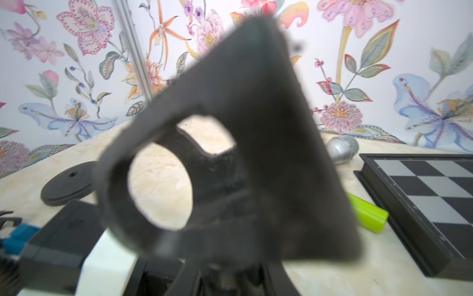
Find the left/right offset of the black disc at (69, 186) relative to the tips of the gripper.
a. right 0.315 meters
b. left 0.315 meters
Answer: b. left 0.315 meters
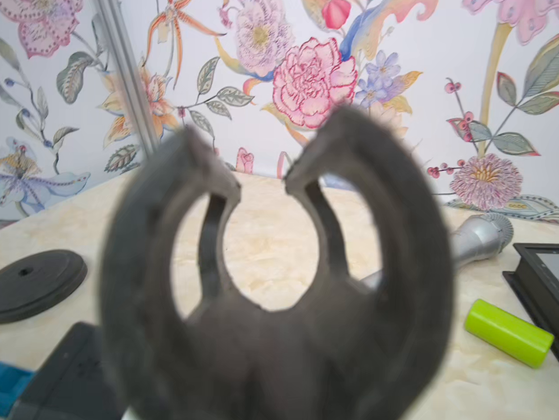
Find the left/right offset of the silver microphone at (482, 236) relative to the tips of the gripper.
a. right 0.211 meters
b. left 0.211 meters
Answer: a. right 0.211 meters
